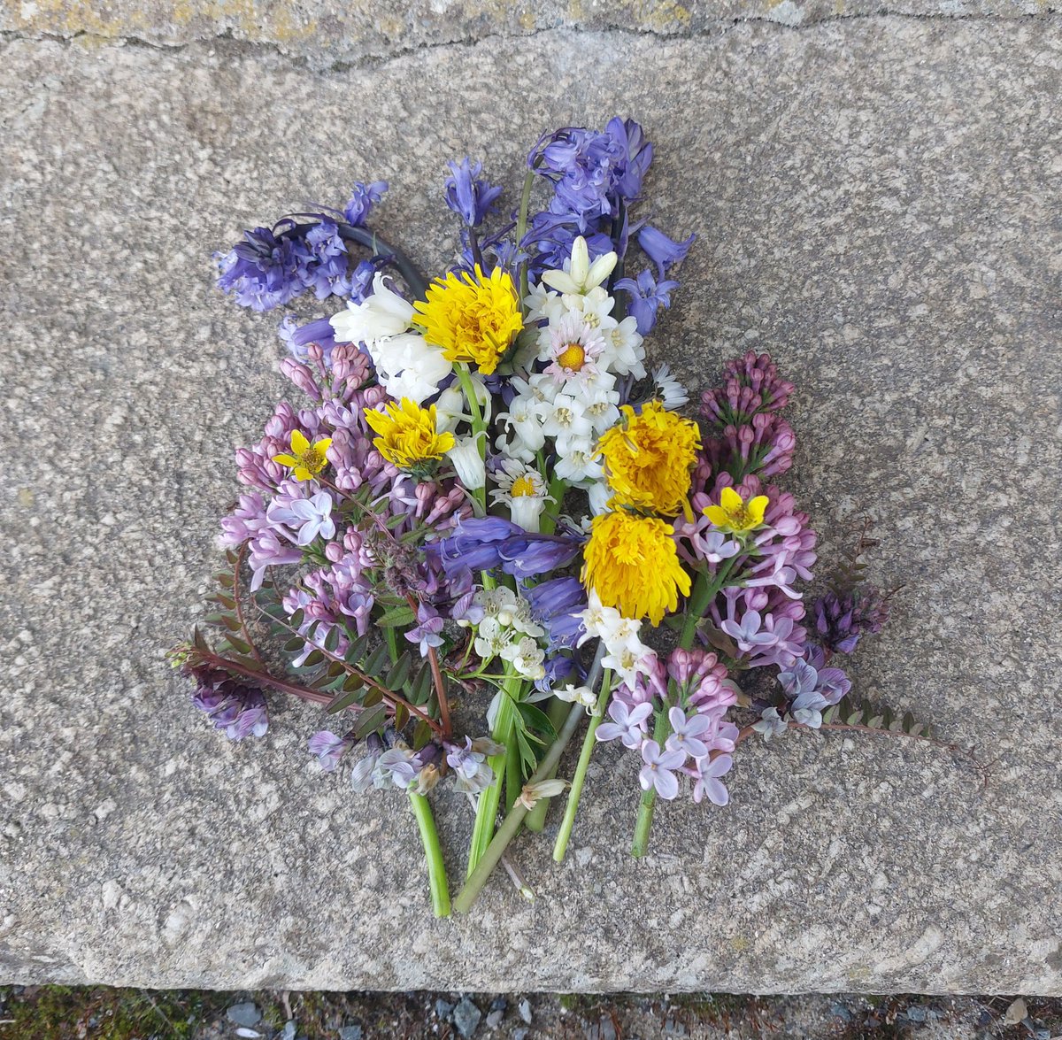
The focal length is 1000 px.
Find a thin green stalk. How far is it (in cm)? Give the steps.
Position in the image: (663, 722)
Edges: (633, 854), (727, 561)
Size in pixels = sqrt((727 - 633)^2 + (854 - 561)^2) = 308 px
Real size ≈ 10.0 cm
Depth = focal length * real size / size in pixels = 1000 * 10.0 / 308 = 32.5 cm
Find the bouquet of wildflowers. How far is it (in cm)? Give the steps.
Position in the image: (517, 518)
Edges: (368, 188), (644, 847)
Size in pixels = sqrt((644 - 368)^2 + (847 - 188)^2) = 714 px
Real size ≈ 23.9 cm
Depth = focal length * real size / size in pixels = 1000 * 23.9 / 714 = 33.5 cm
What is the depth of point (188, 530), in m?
0.38
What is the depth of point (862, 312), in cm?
38.6
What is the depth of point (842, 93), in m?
0.40
